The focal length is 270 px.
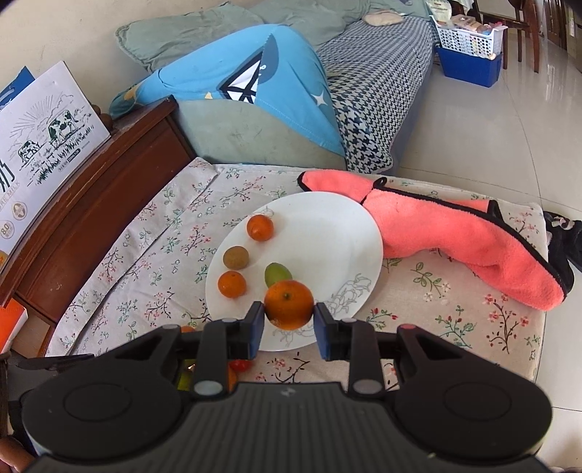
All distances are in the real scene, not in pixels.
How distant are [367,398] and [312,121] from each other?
37.3cm

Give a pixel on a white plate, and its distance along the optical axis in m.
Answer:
(327,226), 0.313 m

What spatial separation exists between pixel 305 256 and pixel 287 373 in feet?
0.427

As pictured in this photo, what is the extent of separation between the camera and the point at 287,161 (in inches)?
17.50

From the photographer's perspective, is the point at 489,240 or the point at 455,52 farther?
the point at 455,52

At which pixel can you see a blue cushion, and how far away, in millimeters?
(254, 87), 347 millimeters

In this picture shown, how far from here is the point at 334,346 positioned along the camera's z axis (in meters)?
0.097

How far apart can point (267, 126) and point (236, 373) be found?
0.352 meters

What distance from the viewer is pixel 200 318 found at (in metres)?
0.298

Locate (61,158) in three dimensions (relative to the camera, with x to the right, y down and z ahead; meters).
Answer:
(-0.400, -0.153, 0.338)

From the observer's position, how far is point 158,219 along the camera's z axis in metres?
0.452

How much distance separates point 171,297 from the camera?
0.335 metres

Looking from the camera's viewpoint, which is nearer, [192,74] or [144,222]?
[192,74]

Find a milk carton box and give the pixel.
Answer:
(39, 138)

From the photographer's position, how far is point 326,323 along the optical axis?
10.6 centimetres

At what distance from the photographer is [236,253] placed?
12.21 inches

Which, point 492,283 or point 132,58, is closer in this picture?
point 492,283

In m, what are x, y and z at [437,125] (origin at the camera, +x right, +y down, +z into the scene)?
(0.643, -0.508, 0.943)

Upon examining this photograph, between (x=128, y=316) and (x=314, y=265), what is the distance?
27.9cm

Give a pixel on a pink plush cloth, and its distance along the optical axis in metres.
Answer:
(454, 233), 0.214 metres

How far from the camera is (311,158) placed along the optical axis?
416 mm
